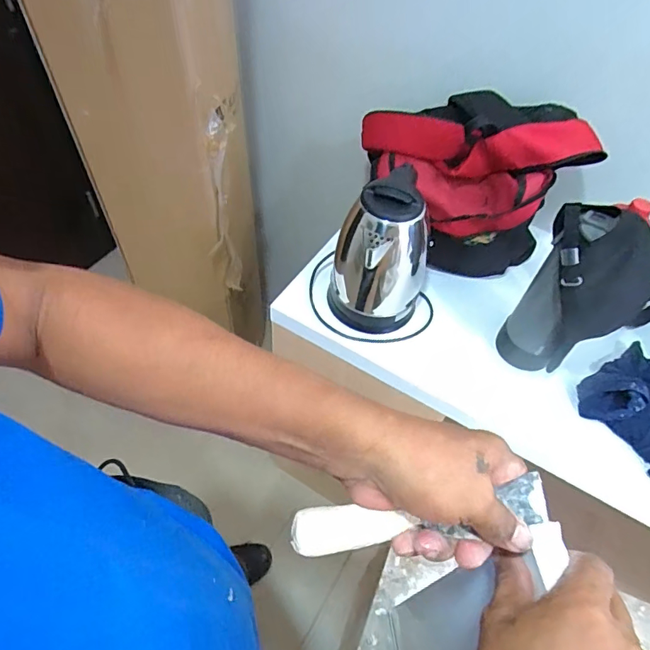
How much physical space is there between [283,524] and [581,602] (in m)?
1.23

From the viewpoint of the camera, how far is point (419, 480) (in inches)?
10.64

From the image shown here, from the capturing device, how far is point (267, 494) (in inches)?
56.61

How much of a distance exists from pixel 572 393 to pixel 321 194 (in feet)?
3.23

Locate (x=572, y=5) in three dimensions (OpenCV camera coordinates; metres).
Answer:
(0.569, -0.734, 1.090)

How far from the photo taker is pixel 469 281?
885 mm

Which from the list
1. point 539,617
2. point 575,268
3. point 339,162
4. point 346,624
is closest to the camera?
point 539,617

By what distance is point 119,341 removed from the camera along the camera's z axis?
30.0cm

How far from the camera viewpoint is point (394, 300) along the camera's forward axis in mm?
815

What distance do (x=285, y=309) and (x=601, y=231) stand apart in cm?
49.7

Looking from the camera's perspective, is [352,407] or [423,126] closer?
[352,407]

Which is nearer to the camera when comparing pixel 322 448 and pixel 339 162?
pixel 322 448

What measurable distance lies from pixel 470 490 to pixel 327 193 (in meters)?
1.32

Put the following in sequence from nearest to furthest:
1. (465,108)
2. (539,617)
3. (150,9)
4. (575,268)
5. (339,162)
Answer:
(539,617), (575,268), (150,9), (465,108), (339,162)

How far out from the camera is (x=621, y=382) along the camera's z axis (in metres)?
0.72

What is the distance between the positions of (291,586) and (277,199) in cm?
114.4

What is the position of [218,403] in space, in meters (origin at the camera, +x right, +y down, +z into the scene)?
(-0.067, 0.050, 0.300)

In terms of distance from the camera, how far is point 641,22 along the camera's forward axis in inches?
43.22

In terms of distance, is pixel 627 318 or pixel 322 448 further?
pixel 627 318

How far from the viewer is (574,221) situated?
60.4 cm

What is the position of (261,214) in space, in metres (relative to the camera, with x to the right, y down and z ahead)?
(-0.212, -0.367, 1.574)

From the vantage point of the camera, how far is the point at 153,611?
26.0 centimetres

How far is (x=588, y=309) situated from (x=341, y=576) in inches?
38.36
